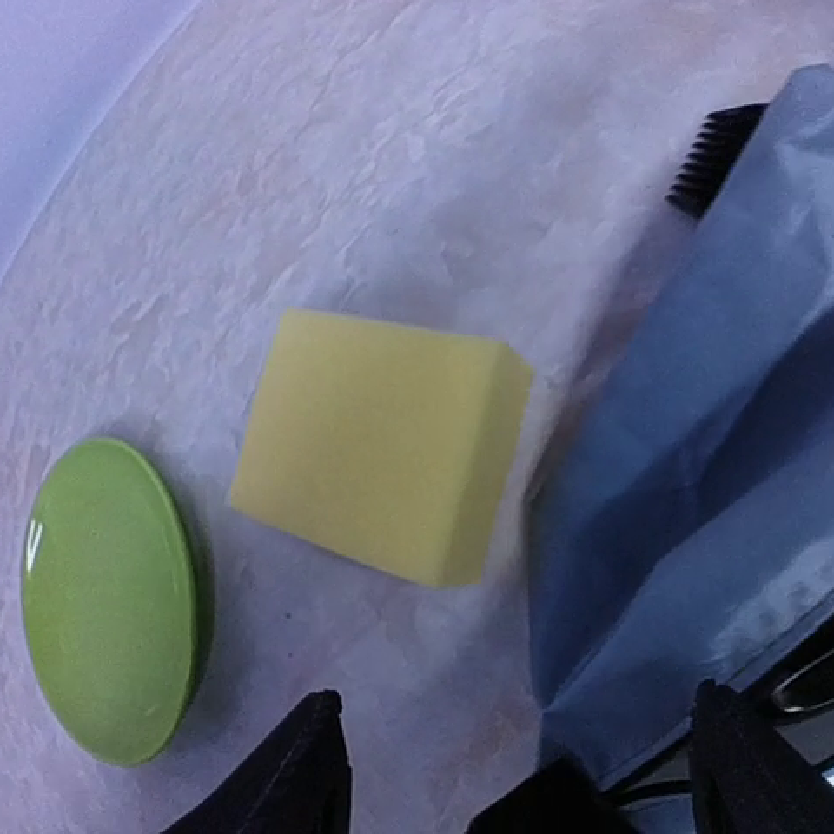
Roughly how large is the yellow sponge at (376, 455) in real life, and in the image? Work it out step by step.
True size ≈ 6.8 cm
Opposite edges: (349, 557), (411, 328)
Size in the image = √((411 − 349)² + (557 − 328)²) = 237 px
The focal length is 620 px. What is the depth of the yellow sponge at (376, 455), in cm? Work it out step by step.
Distance = focal length × true size ÷ size in the image = 620 × 6.8 ÷ 237 = 17.8 cm
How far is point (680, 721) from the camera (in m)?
0.104
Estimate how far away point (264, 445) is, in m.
0.186
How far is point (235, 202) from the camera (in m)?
0.261
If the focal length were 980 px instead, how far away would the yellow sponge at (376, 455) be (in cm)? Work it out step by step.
Distance = focal length × true size ÷ size in the image = 980 × 6.8 ÷ 237 = 28.1 cm
